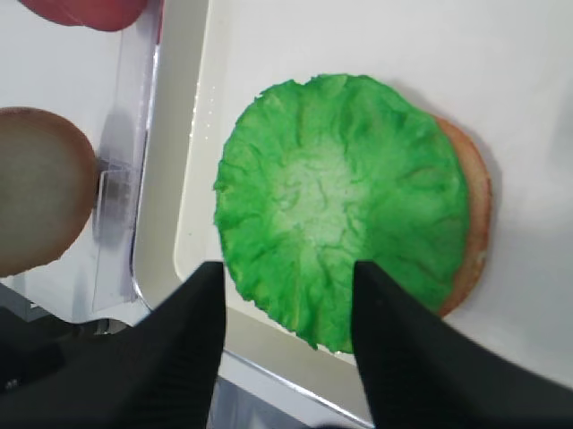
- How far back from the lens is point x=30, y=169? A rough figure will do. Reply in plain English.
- The camera is 0.24 m from point x=30, y=169.
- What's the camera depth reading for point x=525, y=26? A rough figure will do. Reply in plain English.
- 0.17 m from the camera.
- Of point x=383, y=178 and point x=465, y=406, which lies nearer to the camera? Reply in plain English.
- Point x=465, y=406 is nearer.
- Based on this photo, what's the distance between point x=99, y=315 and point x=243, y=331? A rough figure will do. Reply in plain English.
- Somewhere around 0.13 m.
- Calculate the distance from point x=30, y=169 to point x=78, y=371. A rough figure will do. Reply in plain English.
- About 0.20 m.
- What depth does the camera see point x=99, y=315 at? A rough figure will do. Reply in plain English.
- Approximately 0.31 m.
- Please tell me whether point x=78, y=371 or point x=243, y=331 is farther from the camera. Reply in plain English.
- I think point x=243, y=331.
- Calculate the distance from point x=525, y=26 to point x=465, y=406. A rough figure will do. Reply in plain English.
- My estimate is 0.16 m.
